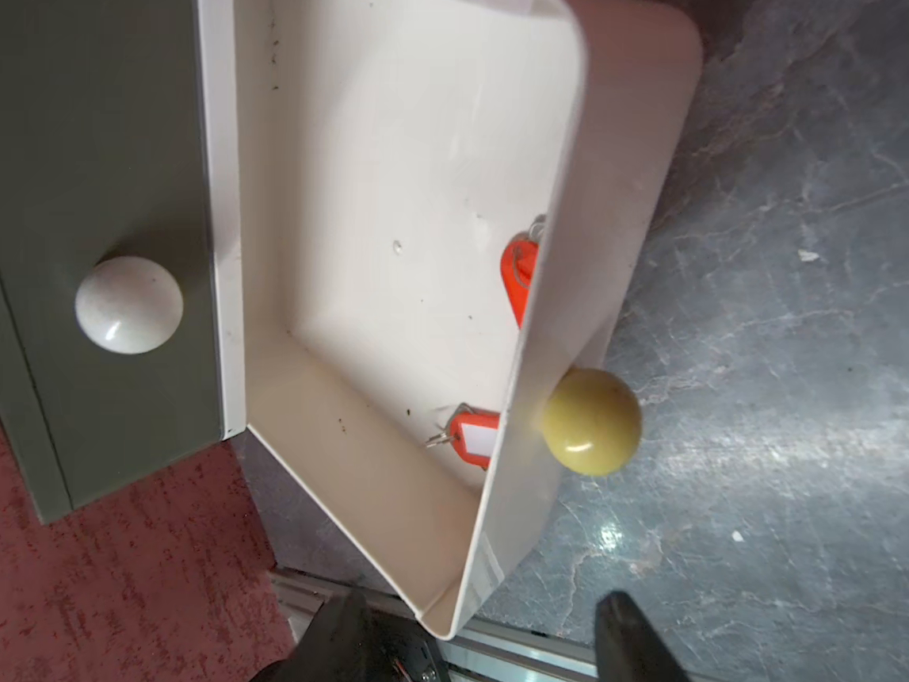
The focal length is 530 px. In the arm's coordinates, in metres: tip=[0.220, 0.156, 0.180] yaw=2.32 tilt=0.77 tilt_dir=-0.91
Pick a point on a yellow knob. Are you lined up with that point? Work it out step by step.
Yellow knob: pixel (593, 423)
Where the gripper would land, going straight down: (783, 330)
Gap right in the picture ≈ -0.017 m
Gap up in the picture ≈ 0.002 m
Picture right, in the arm's axes = (cos(yaw), sin(yaw)) = (cos(2.32), sin(2.32)) = (-0.681, 0.732)
Picture up, in the arm's axes = (-sin(yaw), cos(yaw)) = (-0.732, -0.681)
Move = gap right · picture right + gap up · picture up = -0.017 · (-0.681, 0.732) + 0.002 · (-0.732, -0.681) = (0.010, -0.014) m
Goal = tip + move = (0.220, 0.156) + (0.010, -0.014) = (0.230, 0.142) m
Length of the move = √(0.010² + (-0.014)²) = 0.017 m
Lined up (within 0.02 m)? 0.017 < 0.02, so yes
